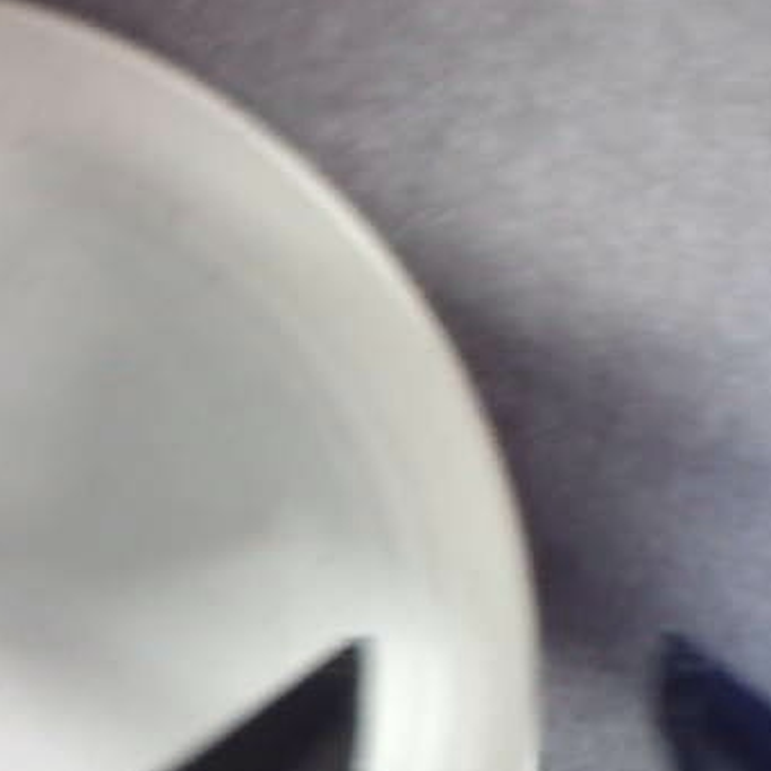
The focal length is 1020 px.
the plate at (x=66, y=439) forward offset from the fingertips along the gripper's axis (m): 0.043
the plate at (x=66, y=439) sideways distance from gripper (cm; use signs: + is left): 7.2
